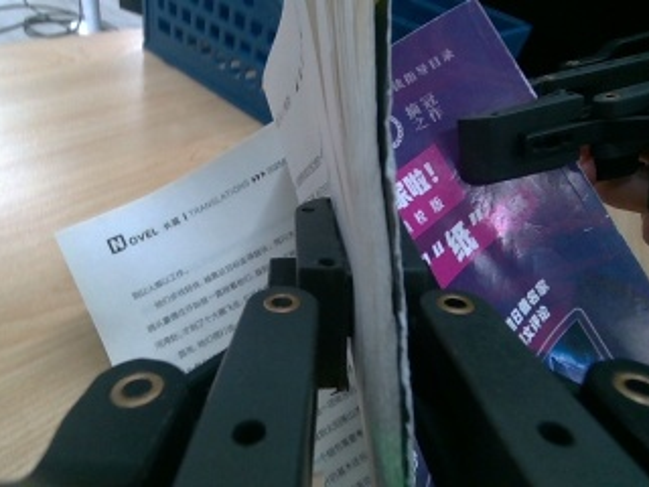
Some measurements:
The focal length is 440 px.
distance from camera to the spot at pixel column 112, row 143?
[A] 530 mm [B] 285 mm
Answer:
B
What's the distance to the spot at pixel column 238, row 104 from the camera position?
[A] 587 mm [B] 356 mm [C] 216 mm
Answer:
B
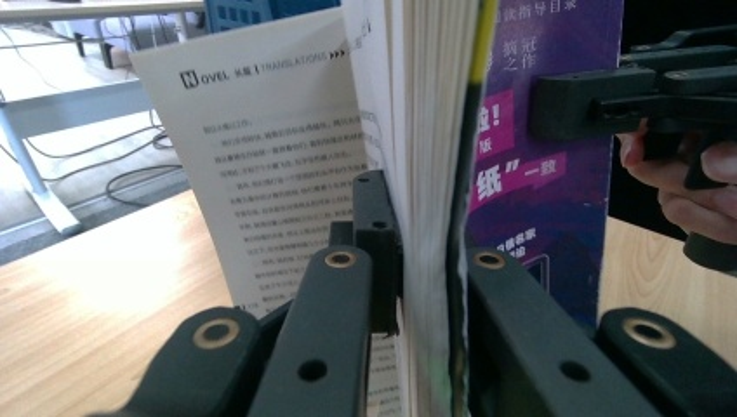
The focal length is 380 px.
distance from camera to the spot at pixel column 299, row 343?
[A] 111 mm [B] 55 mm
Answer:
B
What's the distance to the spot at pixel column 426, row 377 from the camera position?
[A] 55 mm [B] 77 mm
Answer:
B
